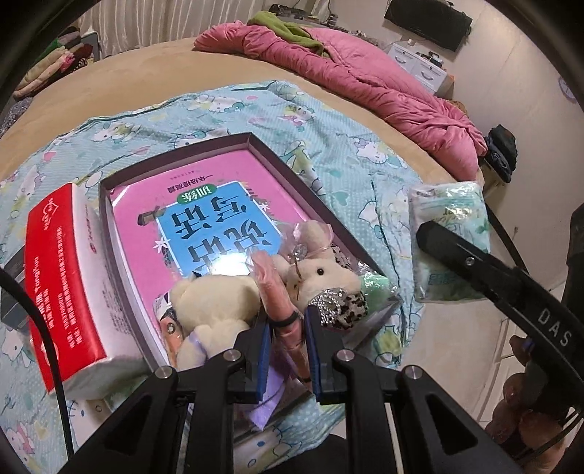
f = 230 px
the spot at (416, 355) distance from viewpoint = 0.758m
the spot at (161, 319) distance from viewpoint = 0.148m
the spot at (271, 287) distance from viewpoint = 0.101m
the spot at (124, 309) distance from viewpoint = 0.141m
the spot at (136, 176) distance from viewpoint = 0.223m
the spot at (384, 364) distance from viewpoint = 0.213m
the spot at (161, 319) → the spot at (416, 355) length = 0.948m
